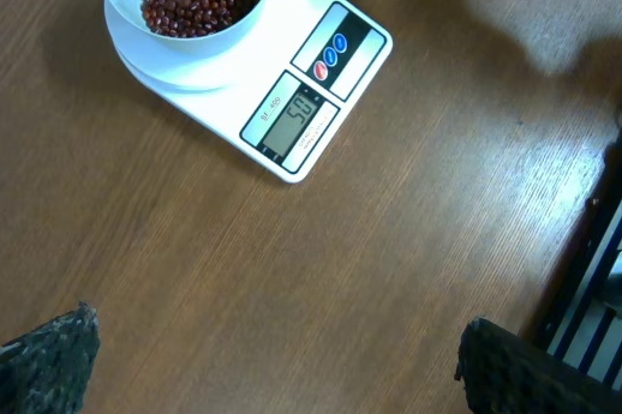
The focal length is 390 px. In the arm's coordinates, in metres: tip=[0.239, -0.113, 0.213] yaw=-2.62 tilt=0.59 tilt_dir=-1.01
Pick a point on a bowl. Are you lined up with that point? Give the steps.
Bowl: at (205, 46)
Going straight down, the gripper lands at: (290, 277)
Gap right in the picture ≈ -0.060 m
Gap up in the picture ≈ 0.161 m
Picture right, in the arm's axes = (cos(yaw), sin(yaw)) = (cos(-2.62), sin(-2.62)) = (-0.867, -0.498)
Picture up, in the arm's axes = (-sin(yaw), cos(yaw)) = (0.498, -0.867)
Move = gap right × picture right + gap up × picture up = -0.060 × (-0.867, -0.498) + 0.161 × (0.498, -0.867) = (0.132, -0.110) m
Target = tip + move = (0.239, -0.113) + (0.132, -0.110) = (0.371, -0.223) m
Distance to move = √(0.132² + (-0.110)²) = 0.172 m
Lined up (within 0.02 m)? 0.172 ≥ 0.02, so no
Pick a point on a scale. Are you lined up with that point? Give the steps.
Scale: at (273, 91)
Going straight down, the gripper lands at: (290, 277)
Gap right in the picture ≈ -0.016 m
Gap up in the picture ≈ 0.147 m
Picture right, in the arm's axes = (cos(yaw), sin(yaw)) = (cos(-2.62), sin(-2.62)) = (-0.867, -0.498)
Picture up, in the arm's axes = (-sin(yaw), cos(yaw)) = (0.498, -0.867)
Move = gap right × picture right + gap up × picture up = -0.016 × (-0.867, -0.498) + 0.147 × (0.498, -0.867) = (0.087, -0.119) m
Target = tip + move = (0.239, -0.113) + (0.087, -0.119) = (0.326, -0.232) m
Distance to move = √(0.087² + (-0.119)²) = 0.147 m
Lined up (within 0.02 m)? 0.147 ≥ 0.02, so no
